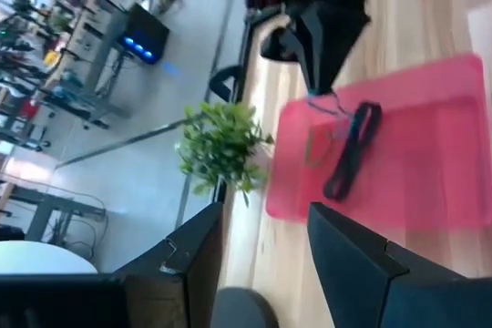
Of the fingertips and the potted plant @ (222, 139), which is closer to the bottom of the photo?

The fingertips are closer to the bottom edge than the potted plant @ (222, 139).

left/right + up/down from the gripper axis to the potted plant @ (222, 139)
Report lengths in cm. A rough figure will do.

Go 4 cm to the left and 6 cm down.

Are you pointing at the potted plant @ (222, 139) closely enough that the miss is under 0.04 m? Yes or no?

no

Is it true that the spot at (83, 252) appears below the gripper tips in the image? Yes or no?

Yes.

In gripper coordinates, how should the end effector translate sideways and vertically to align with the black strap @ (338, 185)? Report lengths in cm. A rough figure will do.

The alignment correction needed for the black strap @ (338, 185) in the tool frame is 12 cm to the right and 11 cm down.

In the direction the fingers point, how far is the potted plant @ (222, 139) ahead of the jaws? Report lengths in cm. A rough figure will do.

Around 32 cm forward.

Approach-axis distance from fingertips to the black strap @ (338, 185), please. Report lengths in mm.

Close to 288 mm.

